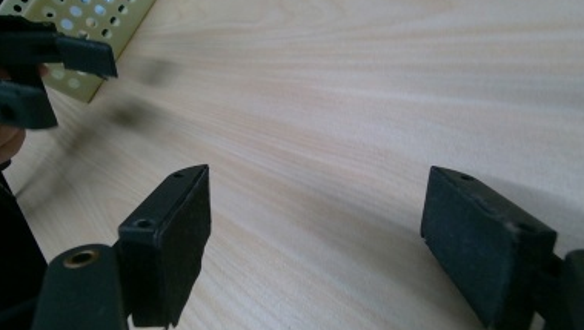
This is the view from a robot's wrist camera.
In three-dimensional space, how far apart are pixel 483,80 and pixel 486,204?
Roughly 7.5 cm in a straight line.
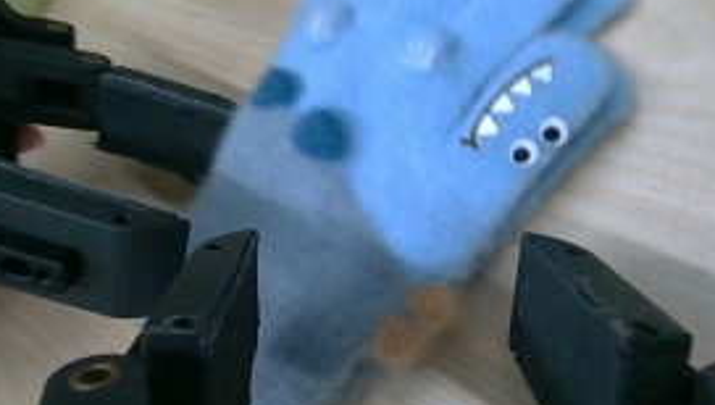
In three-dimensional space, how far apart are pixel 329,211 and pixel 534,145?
Roughly 4.7 cm in a straight line.
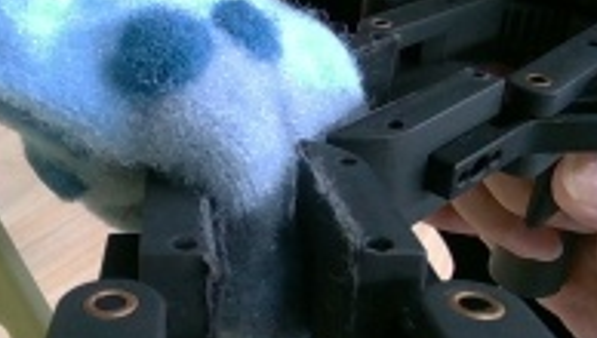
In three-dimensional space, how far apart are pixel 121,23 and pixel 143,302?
Roughly 5.5 cm in a straight line.
